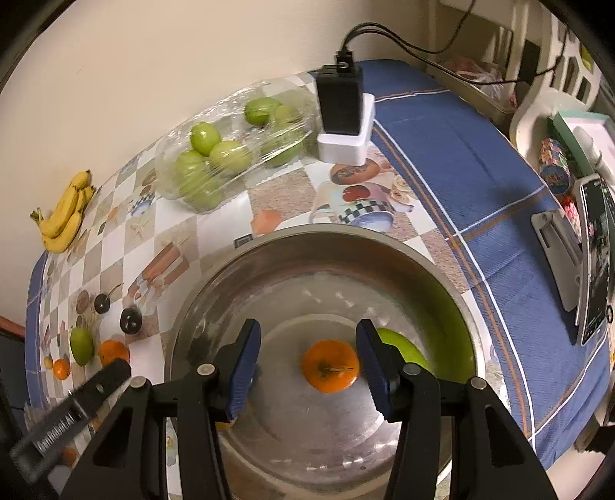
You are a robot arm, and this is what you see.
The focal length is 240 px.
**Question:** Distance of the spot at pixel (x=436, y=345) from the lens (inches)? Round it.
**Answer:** 6 in.

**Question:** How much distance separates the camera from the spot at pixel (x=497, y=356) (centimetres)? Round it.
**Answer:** 13 cm.

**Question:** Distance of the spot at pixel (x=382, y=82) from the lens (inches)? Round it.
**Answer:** 11 in.

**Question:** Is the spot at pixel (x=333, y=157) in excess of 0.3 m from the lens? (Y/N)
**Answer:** N.

